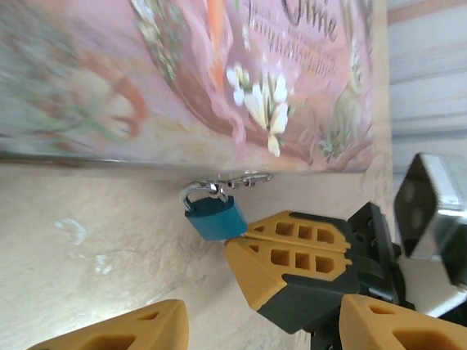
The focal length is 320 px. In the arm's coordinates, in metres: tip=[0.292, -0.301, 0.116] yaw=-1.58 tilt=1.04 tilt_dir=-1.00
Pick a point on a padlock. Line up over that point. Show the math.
Padlock: at (215, 216)
Spot straight below the gripper: (90, 269)
Offset right in the image: about 0.034 m
Offset up in the image: about 0.025 m
Image right, in the arm's axes = (cos(yaw), sin(yaw)) = (cos(-1.58), sin(-1.58)) = (-0.009, -1.000)
Image up, in the arm's axes = (-sin(yaw), cos(yaw)) = (1.000, -0.009)
Move = offset right * image right + offset up * image up = 0.034 * (-0.009, -1.000) + 0.025 * (1.000, -0.009) = (0.025, -0.034) m
New position = tip + move = (0.292, -0.301) + (0.025, -0.034) = (0.317, -0.335) m
Length of the move = sqrt(0.025^2 + (-0.034)^2) = 0.042 m
Lined up to begin with (within 0.02 m)? 0.042 >= 0.02, so no
